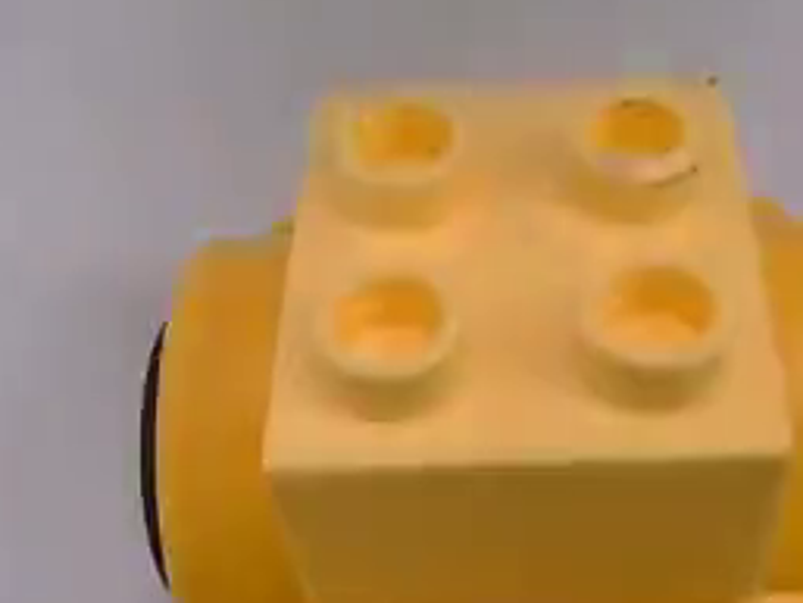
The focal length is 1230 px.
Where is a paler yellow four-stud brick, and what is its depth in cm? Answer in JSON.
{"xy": [529, 348], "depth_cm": 7.8}
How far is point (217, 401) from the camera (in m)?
0.090
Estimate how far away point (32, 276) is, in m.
0.138
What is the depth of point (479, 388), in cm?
7.6
